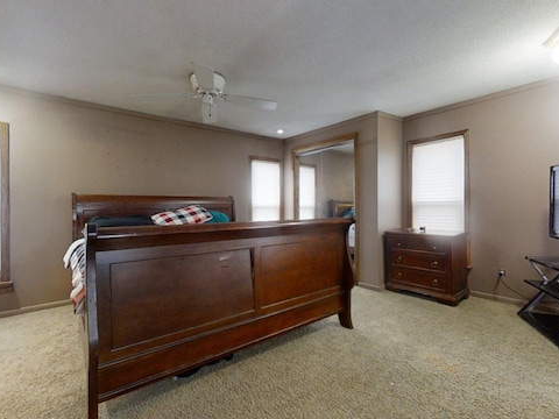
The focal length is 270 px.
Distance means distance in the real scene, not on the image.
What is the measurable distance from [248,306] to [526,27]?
285 centimetres

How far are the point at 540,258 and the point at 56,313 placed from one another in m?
5.00

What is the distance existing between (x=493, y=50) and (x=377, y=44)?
1000 millimetres

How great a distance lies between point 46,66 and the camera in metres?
2.43

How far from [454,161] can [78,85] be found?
4.53 m

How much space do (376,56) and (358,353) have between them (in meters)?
2.48

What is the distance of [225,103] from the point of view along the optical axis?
3397 millimetres

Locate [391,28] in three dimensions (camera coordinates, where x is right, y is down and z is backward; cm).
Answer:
(81, -132, -205)

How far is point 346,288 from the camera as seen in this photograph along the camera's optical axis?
8.69ft

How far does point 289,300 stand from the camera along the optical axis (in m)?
2.22

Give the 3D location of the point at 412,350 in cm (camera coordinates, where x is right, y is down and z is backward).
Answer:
(105, 112, -222)

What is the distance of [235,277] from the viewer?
1.90m

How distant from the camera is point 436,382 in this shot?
6.02ft

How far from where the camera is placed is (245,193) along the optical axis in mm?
4751

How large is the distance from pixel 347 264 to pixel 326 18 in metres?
2.01

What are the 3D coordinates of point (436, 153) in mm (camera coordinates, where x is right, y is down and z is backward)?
(2114, -766, -3837)

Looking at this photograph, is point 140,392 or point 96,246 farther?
point 140,392

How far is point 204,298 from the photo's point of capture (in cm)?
176

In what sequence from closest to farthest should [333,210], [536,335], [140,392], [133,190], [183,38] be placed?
[140,392] < [183,38] < [536,335] < [133,190] < [333,210]

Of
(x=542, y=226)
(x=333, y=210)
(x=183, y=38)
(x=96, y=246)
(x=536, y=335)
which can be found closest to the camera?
(x=96, y=246)

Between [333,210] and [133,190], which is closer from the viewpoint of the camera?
[133,190]

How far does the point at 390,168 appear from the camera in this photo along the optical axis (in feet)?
13.0
